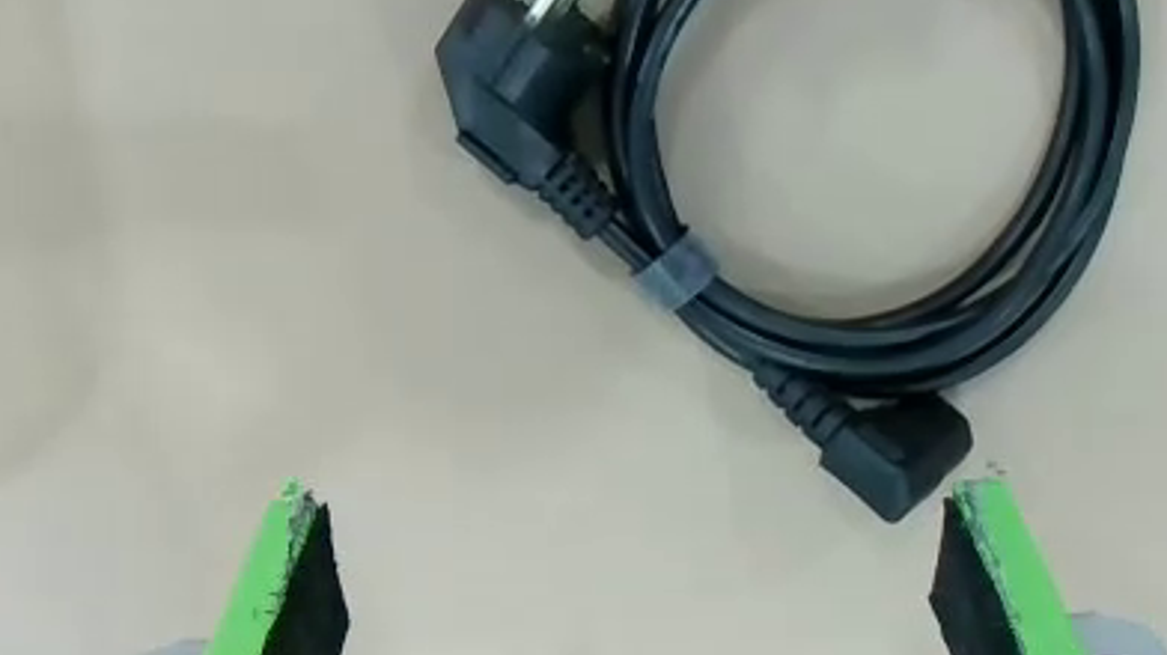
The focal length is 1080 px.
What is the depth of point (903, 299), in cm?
28.2
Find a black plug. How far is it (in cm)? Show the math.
Pixel: (519, 58)
Endpoints: (448, 95), (591, 92)
Size in the image = √((591 − 448)² + (95 − 92)²) = 143 px
True size ≈ 3.3 cm
Depth = focal length × true size ÷ size in the image = 1080 × 3.3 ÷ 143 = 24.9 cm
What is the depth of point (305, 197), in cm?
27.1
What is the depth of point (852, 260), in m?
0.280
